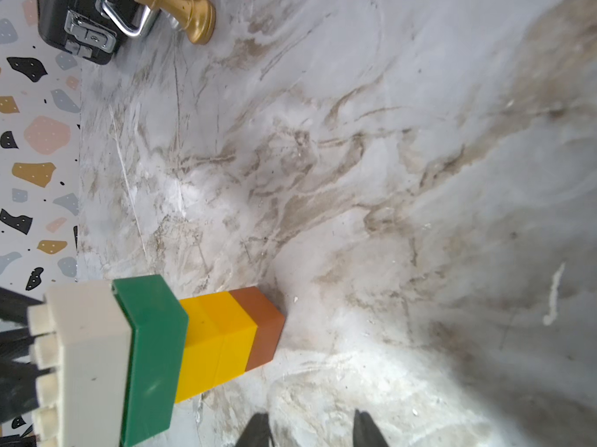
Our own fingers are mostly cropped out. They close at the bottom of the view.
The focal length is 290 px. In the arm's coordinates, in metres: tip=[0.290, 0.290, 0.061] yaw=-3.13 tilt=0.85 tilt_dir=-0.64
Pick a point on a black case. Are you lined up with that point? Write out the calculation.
Black case: at (86, 47)
Spot straight below the gripper: (383, 385)
Offset right in the image ≈ -0.328 m
Offset up in the image ≈ 0.265 m
Image right, in the arm's axes = (cos(yaw), sin(yaw)) = (cos(-3.13), sin(-3.13)) = (-1.000, -0.012)
Image up, in the arm's axes = (-sin(yaw), cos(yaw)) = (0.012, -1.000)
Move = offset right · image right + offset up · image up = -0.328 · (-1.000, -0.012) + 0.265 · (0.012, -1.000) = (0.331, -0.261) m
Goal = tip + move = (0.290, 0.290) + (0.331, -0.261) = (0.621, 0.029) m
Length of the move = √(0.331² + (-0.261)²) = 0.422 m
Lined up (within 0.02 m)? 0.422 ≥ 0.02, so no
